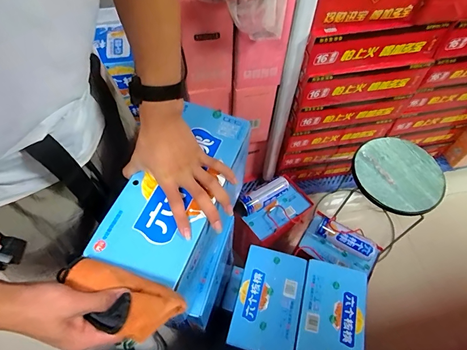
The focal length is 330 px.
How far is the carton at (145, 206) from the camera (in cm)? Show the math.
Edge pixels: (240, 118), (167, 324)
Physical size ≈ 39.8 cm
Apparent size = √((240 − 167)² + (324 − 118)²) = 219 px
Distance from the camera = focal length × physical size ÷ apparent size = 330 × 39.8 ÷ 219 = 60.0 cm
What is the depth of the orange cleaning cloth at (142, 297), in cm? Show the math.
Edge pixels: (57, 275), (167, 321)
Physical size ≈ 14.0 cm
Apparent size = √((167 − 57)² + (321 − 275)²) = 119 px
Distance from the camera = focal length × physical size ÷ apparent size = 330 × 14.0 ÷ 119 = 38.8 cm
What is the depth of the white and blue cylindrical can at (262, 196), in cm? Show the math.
Edge pixels: (235, 210), (289, 182)
Physical size ≈ 19.6 cm
Apparent size = √((289 − 235)² + (210 − 182)²) = 61 px
Distance from the camera = focal length × physical size ÷ apparent size = 330 × 19.6 ÷ 61 = 106.0 cm
